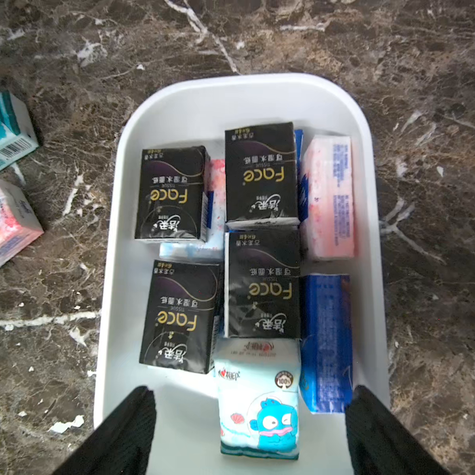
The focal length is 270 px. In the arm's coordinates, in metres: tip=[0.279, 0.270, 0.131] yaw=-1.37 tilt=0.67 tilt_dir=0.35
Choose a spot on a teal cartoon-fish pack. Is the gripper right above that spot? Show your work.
Teal cartoon-fish pack: at (259, 403)
Where the gripper would land: (261, 359)
Gap right in the image ~ -0.002 m
Gap up in the image ~ -0.024 m
Image right, in the arm's axes = (cos(yaw), sin(yaw)) = (cos(-1.37), sin(-1.37)) = (0.199, -0.980)
Image up, in the arm's axes = (-sin(yaw), cos(yaw)) = (0.980, 0.199)
Move = gap right * image right + gap up * image up = -0.002 * (0.199, -0.980) + (-0.024) * (0.980, 0.199) = (-0.024, -0.003) m
New position = tip + move = (0.279, 0.270) + (-0.024, -0.003) = (0.255, 0.267) m
Length of the move = sqrt((-0.024)**2 + (-0.003)**2) = 0.024 m
Lined up (within 0.02 m)? 0.024 >= 0.02, so no
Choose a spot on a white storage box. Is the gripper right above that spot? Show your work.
White storage box: at (240, 88)
Where the gripper would land: (261, 359)
Gap right in the image ~ -0.012 m
Gap up in the image ~ 0.163 m
Image right, in the arm's axes = (cos(yaw), sin(yaw)) = (cos(-1.37), sin(-1.37)) = (0.199, -0.980)
Image up, in the arm's axes = (-sin(yaw), cos(yaw)) = (0.980, 0.199)
Move = gap right * image right + gap up * image up = -0.012 * (0.199, -0.980) + 0.163 * (0.980, 0.199) = (0.157, 0.044) m
New position = tip + move = (0.279, 0.270) + (0.157, 0.044) = (0.436, 0.314) m
Length of the move = sqrt(0.157**2 + 0.044**2) = 0.163 m
Lined up (within 0.02 m)? 0.163 >= 0.02, so no
